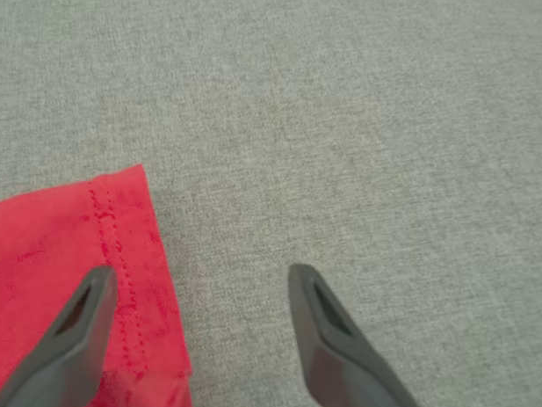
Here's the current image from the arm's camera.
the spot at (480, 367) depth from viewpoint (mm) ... 141
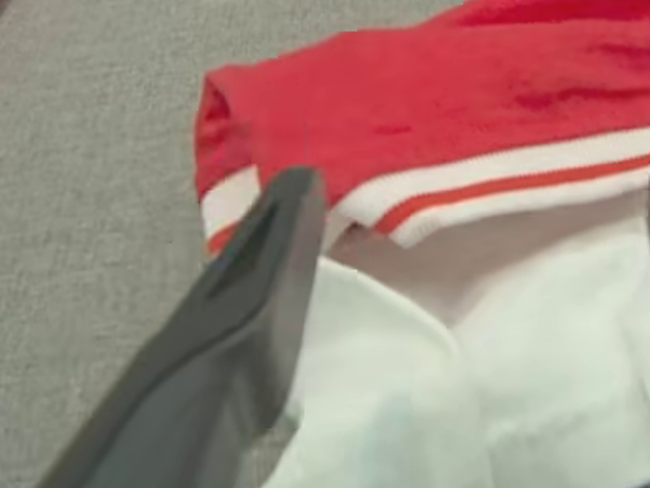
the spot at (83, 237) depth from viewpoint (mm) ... 219
